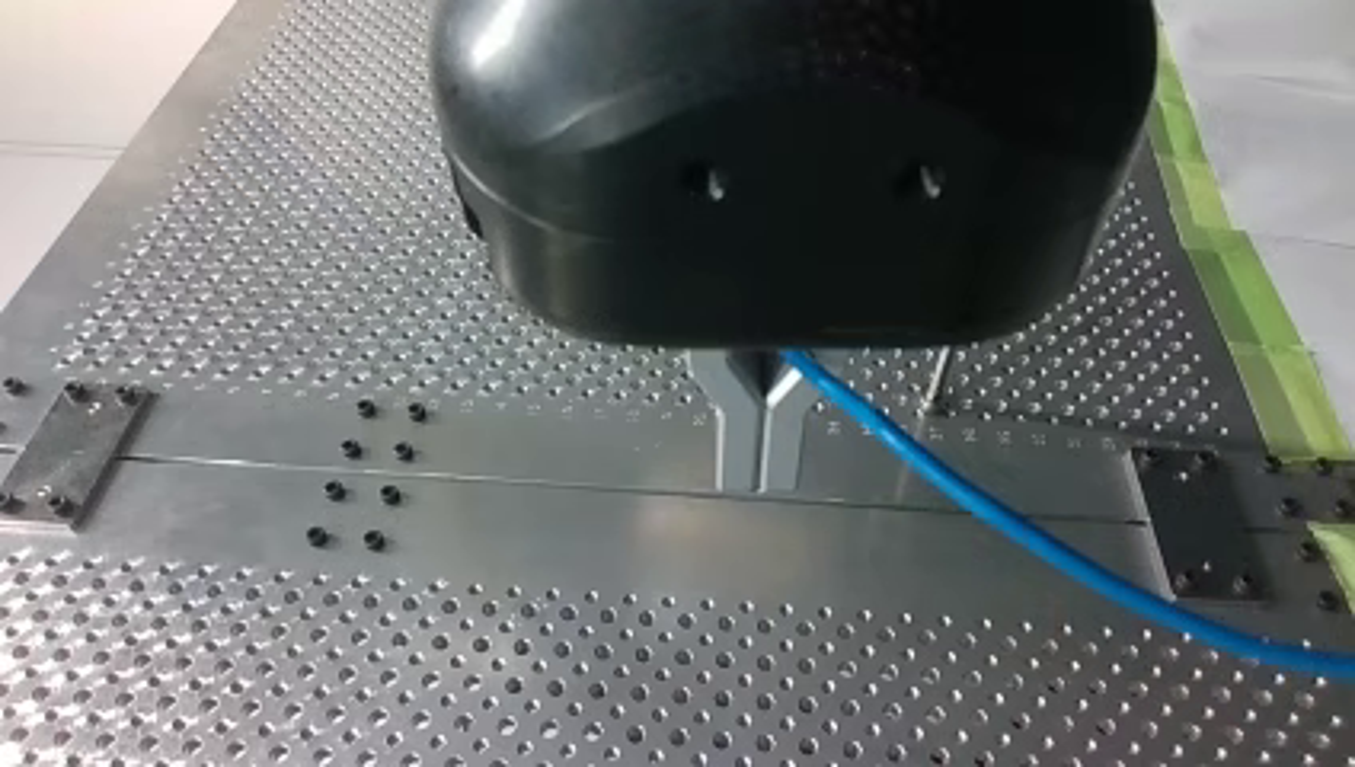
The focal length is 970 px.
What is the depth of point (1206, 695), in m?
0.469
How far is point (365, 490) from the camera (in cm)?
53.8
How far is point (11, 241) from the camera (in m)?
1.736
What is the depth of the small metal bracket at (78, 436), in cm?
58.0
